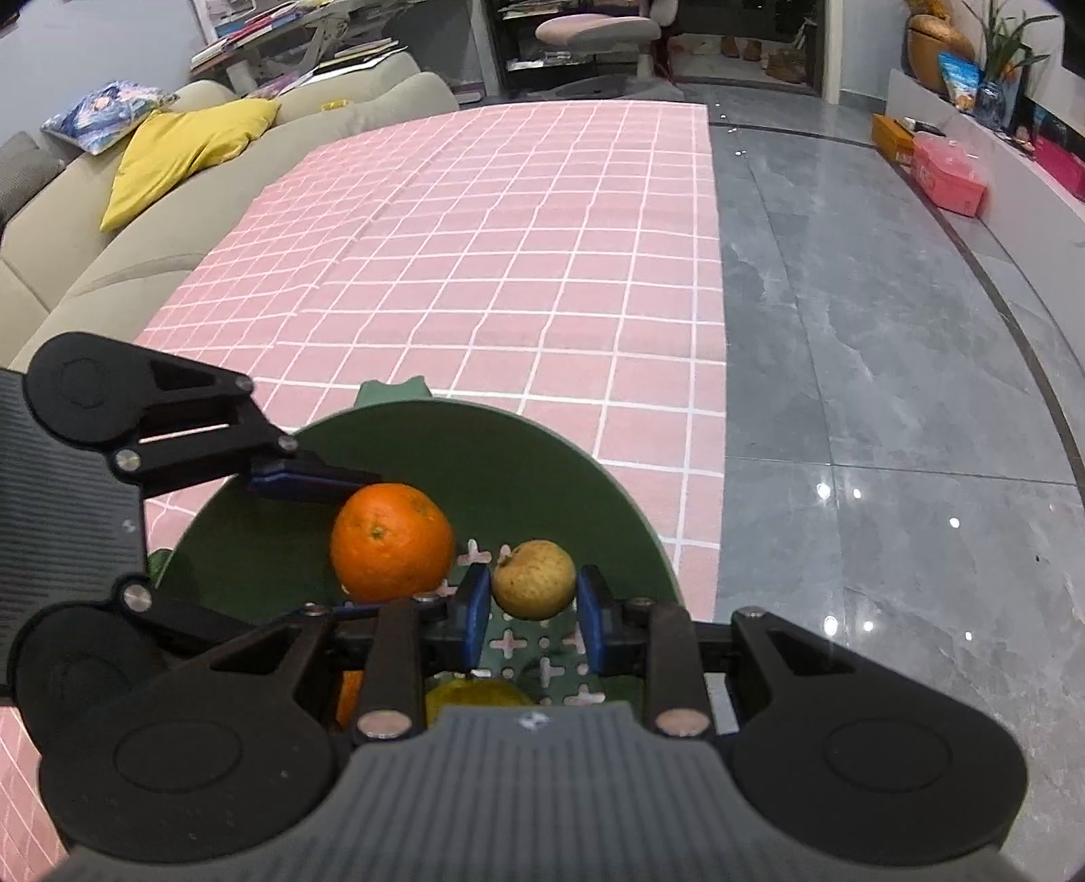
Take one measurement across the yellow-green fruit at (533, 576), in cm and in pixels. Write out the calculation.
Real size ≈ 2.3 cm
Endpoints: (533, 540), (533, 620)
Apparent size = 620 - 540 = 80 px
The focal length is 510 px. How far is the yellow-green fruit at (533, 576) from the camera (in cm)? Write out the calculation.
Depth = focal length × real size / apparent size = 510 × 2.3 / 80 = 14.7 cm
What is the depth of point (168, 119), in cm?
87.1
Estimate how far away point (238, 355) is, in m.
0.371
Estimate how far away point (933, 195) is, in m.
1.073
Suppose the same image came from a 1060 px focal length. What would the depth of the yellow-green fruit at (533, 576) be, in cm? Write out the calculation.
Depth = focal length × real size / apparent size = 1060 × 2.3 / 80 = 30.5 cm
